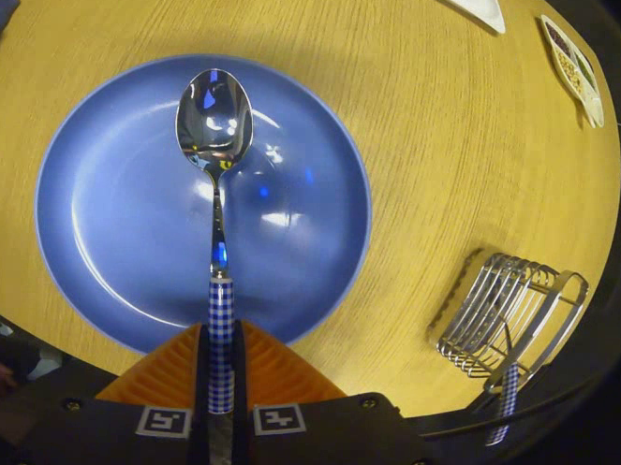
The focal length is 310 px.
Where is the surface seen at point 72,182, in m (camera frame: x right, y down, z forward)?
(-0.149, -0.035, 0.150)

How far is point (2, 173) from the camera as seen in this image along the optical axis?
0.475ft

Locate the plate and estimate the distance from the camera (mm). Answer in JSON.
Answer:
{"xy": [103, 196], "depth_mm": 162}

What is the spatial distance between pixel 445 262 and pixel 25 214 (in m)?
0.33

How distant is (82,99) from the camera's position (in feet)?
0.41

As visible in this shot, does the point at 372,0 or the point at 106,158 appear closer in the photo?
the point at 106,158

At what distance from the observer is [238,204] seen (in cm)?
18.1

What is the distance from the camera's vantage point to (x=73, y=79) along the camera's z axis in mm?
146

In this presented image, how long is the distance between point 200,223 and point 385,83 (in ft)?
0.56

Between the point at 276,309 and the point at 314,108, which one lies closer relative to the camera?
the point at 314,108

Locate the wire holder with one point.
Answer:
(510, 312)

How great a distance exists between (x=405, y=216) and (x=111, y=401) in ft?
0.67

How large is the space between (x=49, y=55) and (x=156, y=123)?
5.32 inches

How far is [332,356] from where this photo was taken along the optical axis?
0.22m

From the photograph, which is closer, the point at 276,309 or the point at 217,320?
the point at 217,320

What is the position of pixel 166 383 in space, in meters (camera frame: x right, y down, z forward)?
(-0.043, 0.059, 0.082)

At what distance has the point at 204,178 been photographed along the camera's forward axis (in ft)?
0.58

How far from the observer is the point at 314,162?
0.598ft

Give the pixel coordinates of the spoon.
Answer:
[215,139]

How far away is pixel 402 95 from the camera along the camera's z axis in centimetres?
19.9
